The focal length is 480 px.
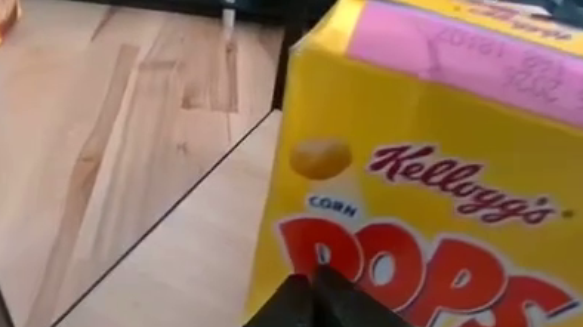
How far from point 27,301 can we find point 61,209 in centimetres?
6.2

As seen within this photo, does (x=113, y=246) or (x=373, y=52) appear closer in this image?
(x=373, y=52)

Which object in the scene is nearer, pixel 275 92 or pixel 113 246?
pixel 113 246

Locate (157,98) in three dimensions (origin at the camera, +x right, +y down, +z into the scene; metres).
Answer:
(-0.102, -0.049, 0.371)

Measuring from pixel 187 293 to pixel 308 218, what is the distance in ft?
0.30

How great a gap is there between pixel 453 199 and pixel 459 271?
18mm

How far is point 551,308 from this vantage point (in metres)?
0.10

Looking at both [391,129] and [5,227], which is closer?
[391,129]

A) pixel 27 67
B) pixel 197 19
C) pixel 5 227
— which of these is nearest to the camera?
pixel 5 227

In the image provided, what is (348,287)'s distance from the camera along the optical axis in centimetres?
9.0

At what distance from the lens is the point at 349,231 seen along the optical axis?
108 millimetres

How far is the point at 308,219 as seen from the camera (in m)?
0.11

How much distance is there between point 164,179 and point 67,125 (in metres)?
0.09

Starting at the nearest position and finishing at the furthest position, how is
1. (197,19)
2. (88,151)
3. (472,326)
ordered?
(472,326) < (88,151) < (197,19)

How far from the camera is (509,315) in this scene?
105 millimetres

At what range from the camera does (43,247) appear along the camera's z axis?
235mm

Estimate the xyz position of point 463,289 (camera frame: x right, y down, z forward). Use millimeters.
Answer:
(37, 27, 106)

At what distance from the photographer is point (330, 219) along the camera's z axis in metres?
0.11

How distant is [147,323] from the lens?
0.17 metres

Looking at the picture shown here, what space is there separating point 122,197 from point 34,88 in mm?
139

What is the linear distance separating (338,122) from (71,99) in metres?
0.30

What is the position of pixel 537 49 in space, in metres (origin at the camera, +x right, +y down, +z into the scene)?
(0.042, -0.019, 0.088)

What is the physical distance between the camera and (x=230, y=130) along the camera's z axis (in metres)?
0.36
